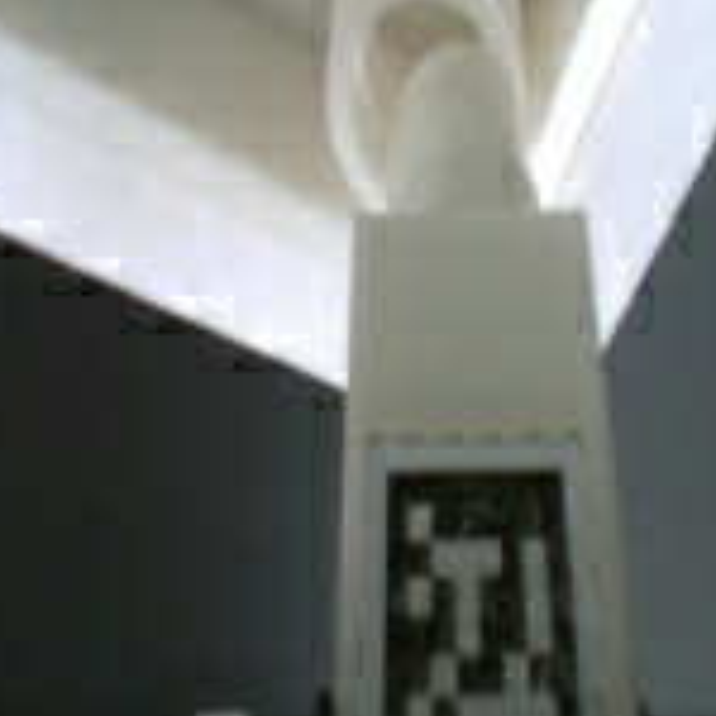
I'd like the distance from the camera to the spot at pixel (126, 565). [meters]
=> ~0.250 m
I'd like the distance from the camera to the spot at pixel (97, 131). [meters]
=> ~0.134 m
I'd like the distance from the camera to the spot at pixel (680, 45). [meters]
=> ~0.115 m
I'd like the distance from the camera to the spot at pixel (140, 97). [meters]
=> ~0.132 m
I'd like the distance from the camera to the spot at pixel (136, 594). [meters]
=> ~0.258 m
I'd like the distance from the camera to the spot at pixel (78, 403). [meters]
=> ~0.216 m
